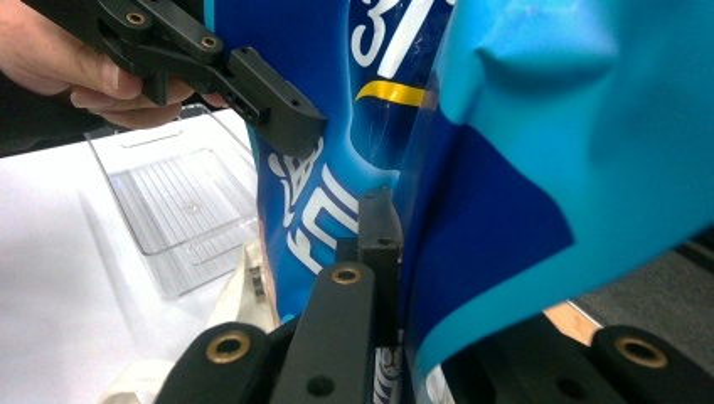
**Question:** What depth would a depth sensor at the camera report for pixel (213, 255)? Use mm. Digits only.
**Answer:** 429

**Question:** Say whether pixel (455, 135) is located less than 23 millimeters from the camera that shot this. (yes/no)
**Answer:** no

**Question:** Is the camera more than 830 millimeters away from pixel (206, 191)? (yes/no)
**Answer:** no

**Question:** Say the depth of pixel (686, 324). Use mm. Digits only.
**Answer:** 1219

**Question:** quick q: pixel (689, 248) farther from cam than pixel (605, 46)? (yes/no)
**Answer:** yes

